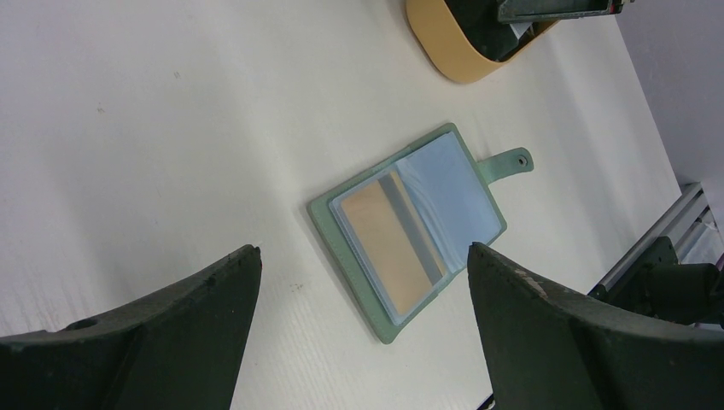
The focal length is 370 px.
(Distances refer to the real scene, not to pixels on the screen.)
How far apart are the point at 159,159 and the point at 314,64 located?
0.120 meters

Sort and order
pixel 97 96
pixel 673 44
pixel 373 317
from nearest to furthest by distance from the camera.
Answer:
pixel 97 96 < pixel 373 317 < pixel 673 44

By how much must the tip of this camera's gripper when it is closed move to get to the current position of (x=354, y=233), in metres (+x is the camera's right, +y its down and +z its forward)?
(-0.006, -0.001, 0.087)

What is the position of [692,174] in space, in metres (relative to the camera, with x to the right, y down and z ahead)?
(0.538, -0.052, 0.605)

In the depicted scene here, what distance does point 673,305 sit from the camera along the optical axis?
38.6cm

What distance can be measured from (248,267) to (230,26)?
16.9 cm

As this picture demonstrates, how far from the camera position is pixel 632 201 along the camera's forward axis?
1.529 feet

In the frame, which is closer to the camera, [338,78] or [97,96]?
[97,96]

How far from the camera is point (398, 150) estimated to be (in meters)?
0.279

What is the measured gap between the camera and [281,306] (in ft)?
0.694

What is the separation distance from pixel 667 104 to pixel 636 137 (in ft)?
0.515

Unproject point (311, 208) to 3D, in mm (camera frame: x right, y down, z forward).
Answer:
(-35, 2, 226)

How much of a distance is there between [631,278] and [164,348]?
0.478 metres

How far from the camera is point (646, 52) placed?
0.590 m

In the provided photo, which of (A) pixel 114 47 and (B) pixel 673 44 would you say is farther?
(B) pixel 673 44

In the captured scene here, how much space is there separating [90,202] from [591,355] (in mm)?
205

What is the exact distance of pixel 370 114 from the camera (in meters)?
0.271

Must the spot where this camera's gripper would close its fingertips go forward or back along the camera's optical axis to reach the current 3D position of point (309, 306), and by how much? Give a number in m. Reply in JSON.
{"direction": "forward", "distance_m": 0.071}

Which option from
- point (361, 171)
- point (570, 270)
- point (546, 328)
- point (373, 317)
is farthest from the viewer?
point (570, 270)

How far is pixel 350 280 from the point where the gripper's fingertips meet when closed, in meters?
0.086

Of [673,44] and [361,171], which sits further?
[673,44]

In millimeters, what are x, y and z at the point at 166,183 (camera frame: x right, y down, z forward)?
(-105, -12, 192)

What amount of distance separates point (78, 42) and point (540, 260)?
0.372 meters

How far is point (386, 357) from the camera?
0.788 feet

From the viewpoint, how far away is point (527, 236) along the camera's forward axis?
341 mm

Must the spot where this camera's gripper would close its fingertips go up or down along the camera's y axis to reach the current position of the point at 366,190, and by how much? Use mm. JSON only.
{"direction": "up", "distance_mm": 29}

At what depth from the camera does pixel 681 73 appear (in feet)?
1.863
